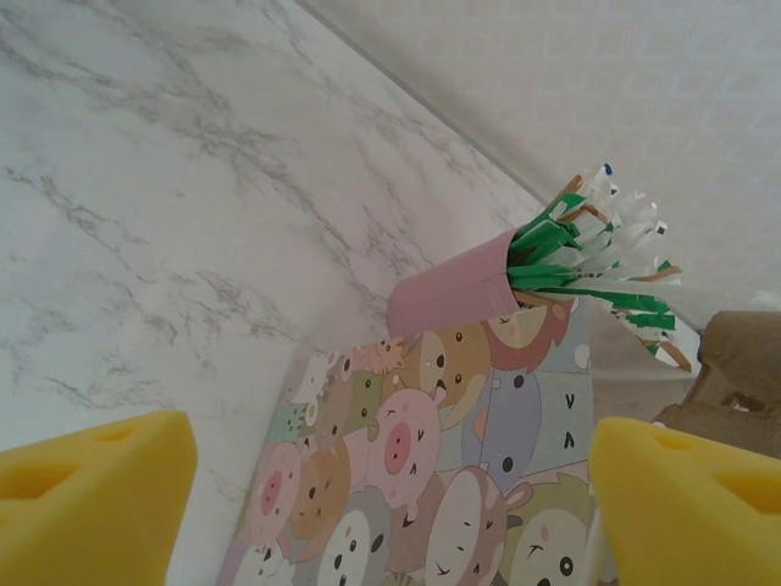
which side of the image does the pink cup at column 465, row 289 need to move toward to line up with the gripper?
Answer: left
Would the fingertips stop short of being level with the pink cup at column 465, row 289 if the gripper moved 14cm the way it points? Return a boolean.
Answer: True
